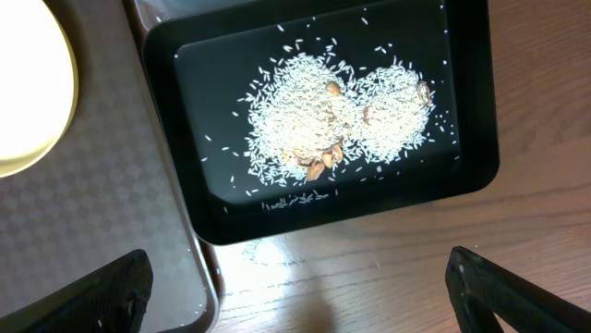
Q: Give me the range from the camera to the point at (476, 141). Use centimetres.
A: ~27.7 centimetres
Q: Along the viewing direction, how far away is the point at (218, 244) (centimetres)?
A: ~25.8 centimetres
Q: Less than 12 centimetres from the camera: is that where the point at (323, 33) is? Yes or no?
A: No
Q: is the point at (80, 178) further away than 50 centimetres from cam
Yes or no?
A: No
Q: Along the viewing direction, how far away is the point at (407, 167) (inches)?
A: ~11.6 inches
